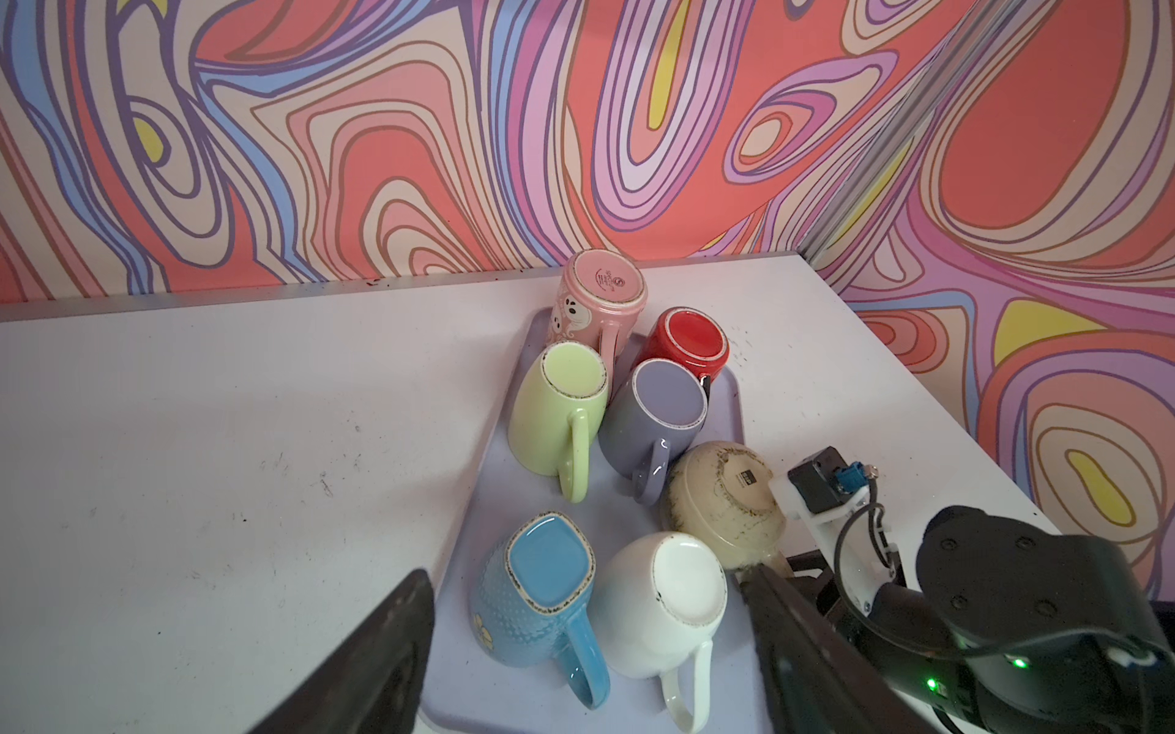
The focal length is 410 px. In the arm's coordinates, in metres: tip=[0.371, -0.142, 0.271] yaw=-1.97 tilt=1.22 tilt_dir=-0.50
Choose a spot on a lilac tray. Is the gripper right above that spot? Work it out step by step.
Lilac tray: pixel (479, 694)
Where the gripper would land: (485, 708)
Gap right in the picture ≈ -0.005 m
Gap up in the picture ≈ 0.008 m
Picture right, in the arm's axes = (cos(yaw), sin(yaw)) = (cos(-1.97), sin(-1.97)) = (-0.389, -0.921)
Picture up, in the arm's axes = (-sin(yaw), cos(yaw)) = (0.921, -0.389)
Move = gap right · picture right + gap up · picture up = -0.005 · (-0.389, -0.921) + 0.008 · (0.921, -0.389) = (0.009, 0.001) m
Goal = tip + move = (0.371, -0.142) + (0.009, 0.001) = (0.380, -0.141) m
Distance to move = √(0.009² + 0.001²) = 0.009 m
Lined up (within 0.02 m)? 0.009 < 0.02, so yes
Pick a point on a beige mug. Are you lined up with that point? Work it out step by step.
Beige mug: pixel (719, 506)
Where the gripper would land: (485, 708)
Gap right in the picture ≈ 0.155 m
Gap up in the picture ≈ 0.112 m
Picture right, in the arm's axes = (cos(yaw), sin(yaw)) = (cos(-1.97), sin(-1.97)) = (-0.389, -0.921)
Picture up, in the arm's axes = (-sin(yaw), cos(yaw)) = (0.921, -0.389)
Move = gap right · picture right + gap up · picture up = 0.155 · (-0.389, -0.921) + 0.112 · (0.921, -0.389) = (0.043, -0.186) m
Goal = tip + move = (0.371, -0.142) + (0.043, -0.186) = (0.414, -0.328) m
Distance to move = √(0.043² + (-0.186)²) = 0.191 m
Lined up (within 0.02 m)? 0.191 ≥ 0.02, so no
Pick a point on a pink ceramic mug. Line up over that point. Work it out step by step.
Pink ceramic mug: pixel (601, 299)
Where the gripper would land: (485, 708)
Gap right in the picture ≈ 0.050 m
Gap up in the picture ≈ 0.267 m
Picture right, in the arm's axes = (cos(yaw), sin(yaw)) = (cos(-1.97), sin(-1.97)) = (-0.389, -0.921)
Picture up, in the arm's axes = (-sin(yaw), cos(yaw)) = (0.921, -0.389)
Move = gap right · picture right + gap up · picture up = 0.050 · (-0.389, -0.921) + 0.267 · (0.921, -0.389) = (0.226, -0.150) m
Goal = tip + move = (0.371, -0.142) + (0.226, -0.150) = (0.597, -0.292) m
Distance to move = √(0.226² + (-0.150)²) = 0.271 m
Lined up already (within 0.02 m)? 0.271 ≥ 0.02, so no
